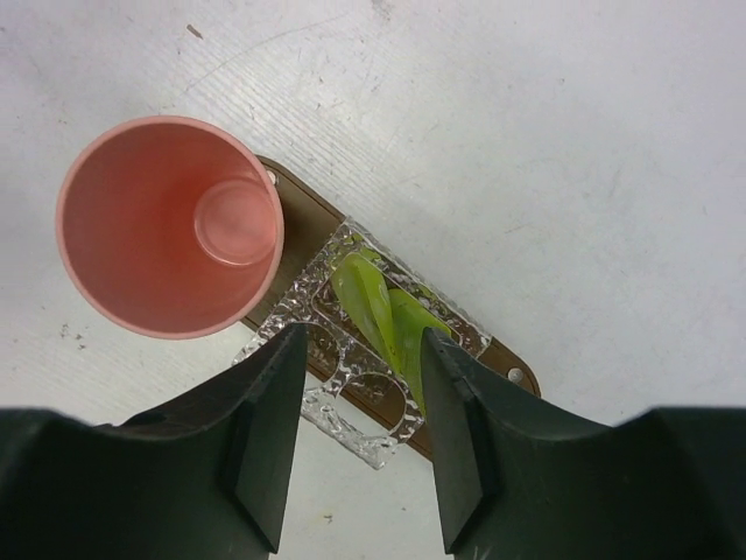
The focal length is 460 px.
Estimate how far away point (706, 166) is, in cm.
35.0
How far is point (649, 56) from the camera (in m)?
0.335
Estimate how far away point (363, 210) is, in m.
0.335
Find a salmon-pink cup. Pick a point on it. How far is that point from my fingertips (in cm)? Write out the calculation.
Where the fingertips would meet: pixel (361, 336), depth ~ 14.9 cm
Salmon-pink cup: pixel (171, 228), depth ~ 27.1 cm
Ahead = object depth - fingertip depth = 27.1 - 14.9 = 12.2 cm
Right of the fingertips ~ -11.5 cm
Down from the fingertips ~ -4.8 cm
Total distance = sqrt(ahead**2 + right**2 + down**2) = sqrt(12.2**2 + (-11.5)**2 + (-4.8)**2) = 17.4 cm
